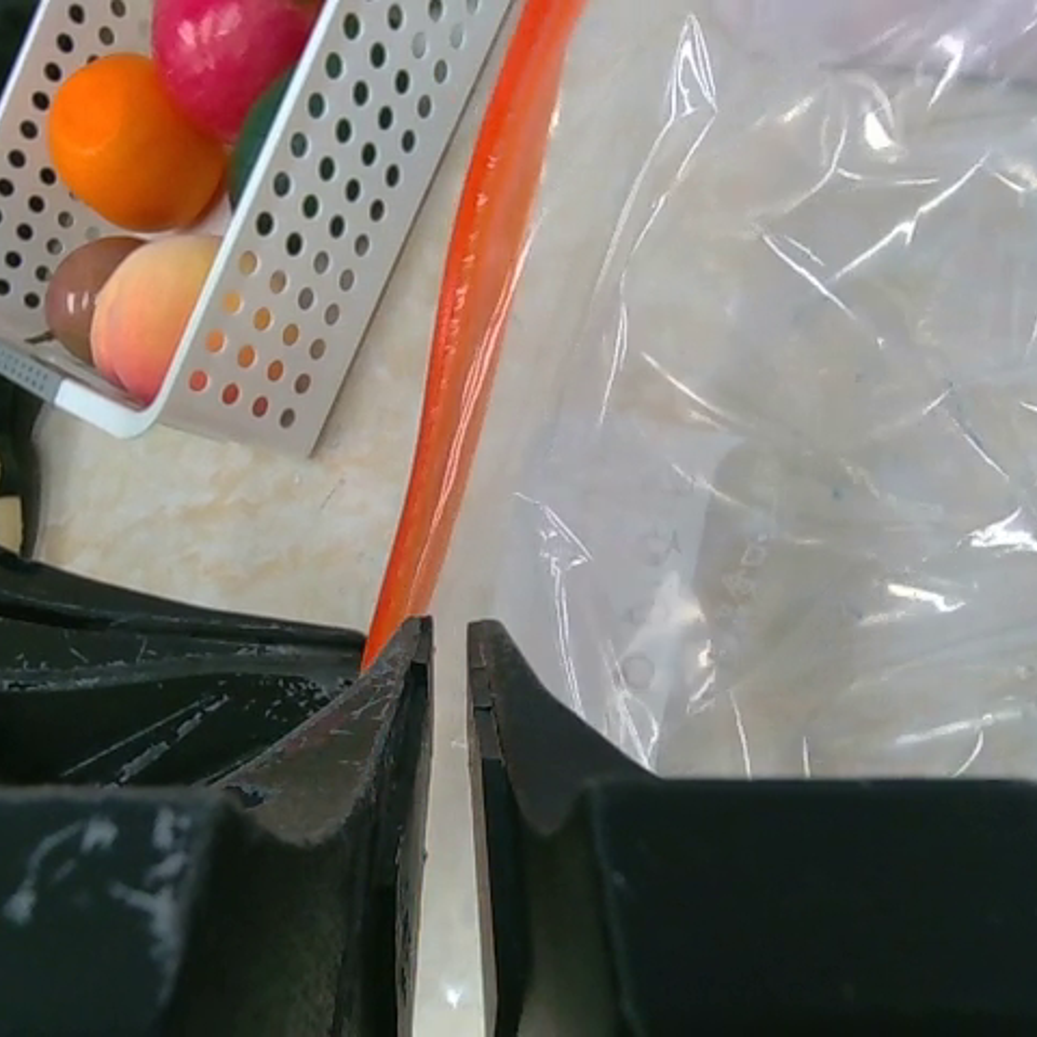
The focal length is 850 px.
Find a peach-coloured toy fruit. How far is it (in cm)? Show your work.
Position in the image: (150, 297)
Edges: (114, 381), (172, 238)
Size in pixels = sqrt((172 - 114)**2 + (381 - 238)**2) = 154 px
Physical size ~ 5.8 cm
Depth = focal length * physical size / size in pixels = 850 * 5.8 / 154 = 32.0 cm
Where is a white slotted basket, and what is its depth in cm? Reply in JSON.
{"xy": [389, 70], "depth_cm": 30.8}
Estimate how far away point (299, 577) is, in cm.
34.8
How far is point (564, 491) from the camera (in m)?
0.29
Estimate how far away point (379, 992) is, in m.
0.07
